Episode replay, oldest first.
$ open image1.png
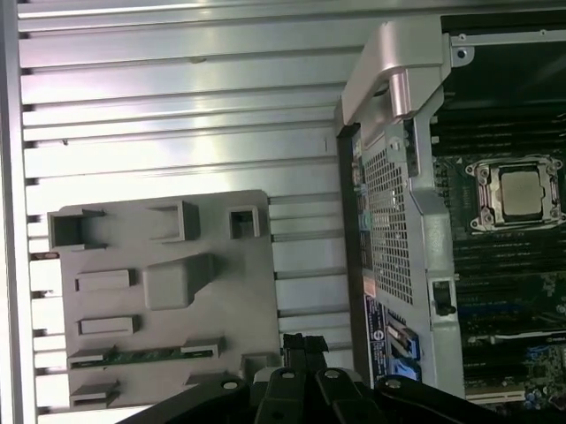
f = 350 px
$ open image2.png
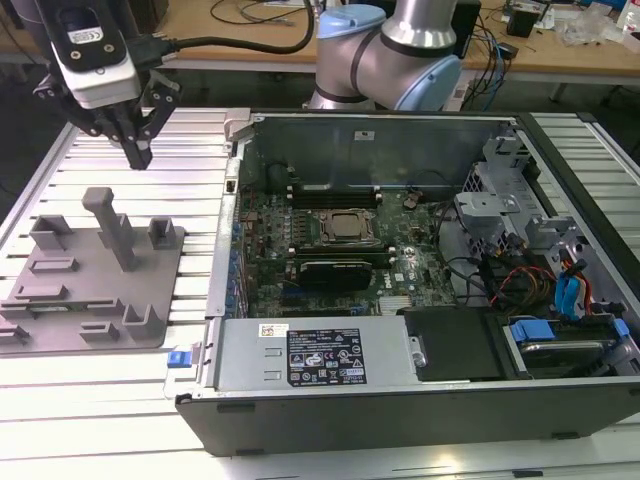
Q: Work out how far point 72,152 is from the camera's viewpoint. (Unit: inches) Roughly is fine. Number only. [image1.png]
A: 15
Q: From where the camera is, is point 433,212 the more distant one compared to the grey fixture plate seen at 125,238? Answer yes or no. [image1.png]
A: no
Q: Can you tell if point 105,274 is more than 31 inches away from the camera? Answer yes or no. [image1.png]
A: no
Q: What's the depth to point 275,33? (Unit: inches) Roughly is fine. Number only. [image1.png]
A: 15
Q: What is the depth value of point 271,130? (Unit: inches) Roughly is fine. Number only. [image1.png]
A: 15
